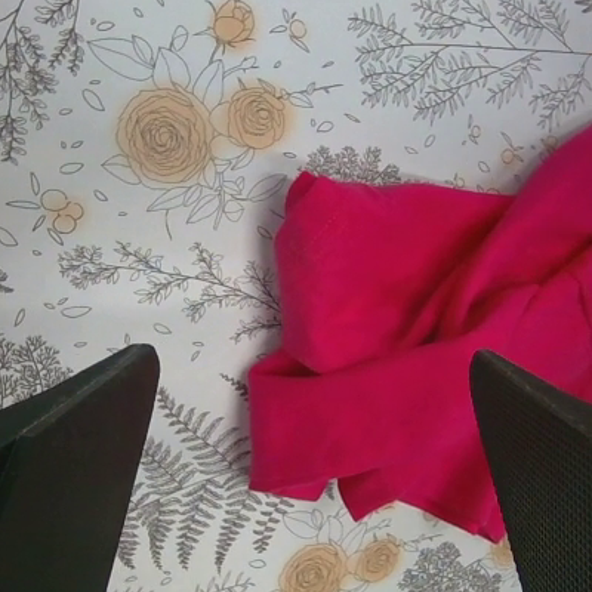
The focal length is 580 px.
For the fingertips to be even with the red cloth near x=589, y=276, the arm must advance 12.6 cm.
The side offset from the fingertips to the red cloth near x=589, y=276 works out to 15.1 cm to the right.
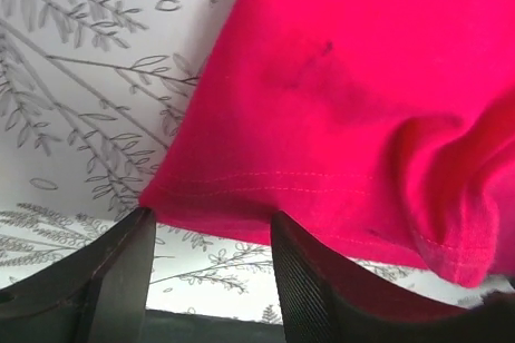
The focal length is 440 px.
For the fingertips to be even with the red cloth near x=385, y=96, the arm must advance 1.1 cm.
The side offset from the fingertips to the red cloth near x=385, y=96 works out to 4.9 cm to the right.
